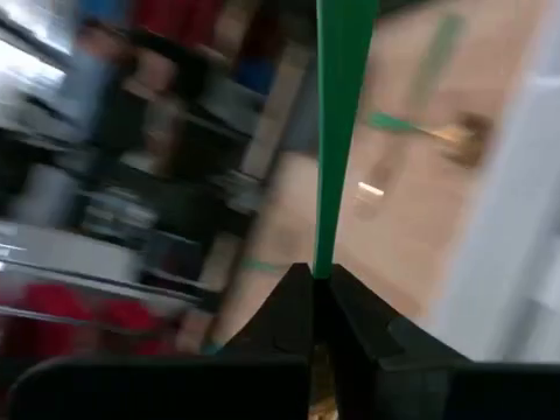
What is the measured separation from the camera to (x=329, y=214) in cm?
8.5

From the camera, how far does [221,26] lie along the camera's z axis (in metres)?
2.940

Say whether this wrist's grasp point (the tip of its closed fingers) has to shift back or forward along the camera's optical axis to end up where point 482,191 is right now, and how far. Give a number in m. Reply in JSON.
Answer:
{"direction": "forward", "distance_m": 0.119}

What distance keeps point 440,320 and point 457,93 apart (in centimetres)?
21.7

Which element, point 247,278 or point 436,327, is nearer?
point 436,327

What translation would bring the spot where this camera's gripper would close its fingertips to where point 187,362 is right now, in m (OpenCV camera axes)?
(-0.019, -0.005, -0.074)

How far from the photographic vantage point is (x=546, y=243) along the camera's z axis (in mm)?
224

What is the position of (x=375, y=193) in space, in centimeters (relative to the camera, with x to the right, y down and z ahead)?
(10.4, -1.9, 41.4)

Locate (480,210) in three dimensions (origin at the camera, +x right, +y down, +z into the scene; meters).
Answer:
(0.122, 0.000, 0.228)

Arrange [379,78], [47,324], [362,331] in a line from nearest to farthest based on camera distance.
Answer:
1. [362,331]
2. [379,78]
3. [47,324]

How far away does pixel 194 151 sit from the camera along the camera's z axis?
8.337 ft

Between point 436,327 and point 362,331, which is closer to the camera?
point 362,331

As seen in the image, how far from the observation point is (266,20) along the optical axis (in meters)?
3.001

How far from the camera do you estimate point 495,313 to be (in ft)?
0.772

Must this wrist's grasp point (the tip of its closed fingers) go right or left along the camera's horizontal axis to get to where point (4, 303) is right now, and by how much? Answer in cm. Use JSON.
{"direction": "left", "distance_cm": 107.1}

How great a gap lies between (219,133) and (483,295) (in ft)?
8.008

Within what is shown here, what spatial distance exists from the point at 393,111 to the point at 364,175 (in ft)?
0.260

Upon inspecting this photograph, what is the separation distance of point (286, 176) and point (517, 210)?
1.514 feet

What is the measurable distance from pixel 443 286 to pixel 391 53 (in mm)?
346

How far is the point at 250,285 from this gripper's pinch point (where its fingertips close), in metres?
0.575

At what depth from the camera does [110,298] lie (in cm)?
185.5

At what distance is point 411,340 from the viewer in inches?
2.52

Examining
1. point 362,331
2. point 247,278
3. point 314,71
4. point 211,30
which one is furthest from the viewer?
point 211,30

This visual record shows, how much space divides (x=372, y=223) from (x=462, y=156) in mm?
118

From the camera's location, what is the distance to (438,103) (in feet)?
1.201

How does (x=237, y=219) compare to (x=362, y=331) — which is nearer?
(x=362, y=331)

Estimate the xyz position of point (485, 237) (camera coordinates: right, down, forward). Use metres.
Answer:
(0.127, 0.017, 0.231)
